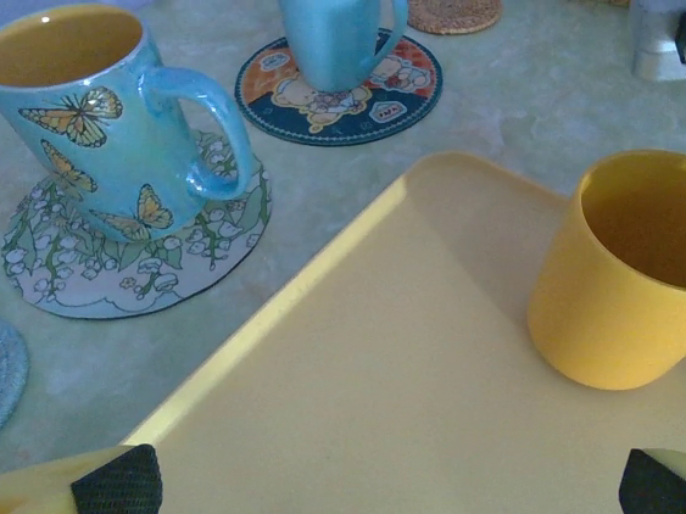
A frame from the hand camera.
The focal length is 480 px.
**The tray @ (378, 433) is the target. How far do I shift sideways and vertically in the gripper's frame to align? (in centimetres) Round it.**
left by 1, down by 11

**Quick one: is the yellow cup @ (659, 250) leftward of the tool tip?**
nope

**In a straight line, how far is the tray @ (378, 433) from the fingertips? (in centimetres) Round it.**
15

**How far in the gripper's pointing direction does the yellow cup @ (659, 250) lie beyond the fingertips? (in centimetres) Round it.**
15

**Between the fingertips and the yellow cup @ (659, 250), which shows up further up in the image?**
the yellow cup @ (659, 250)

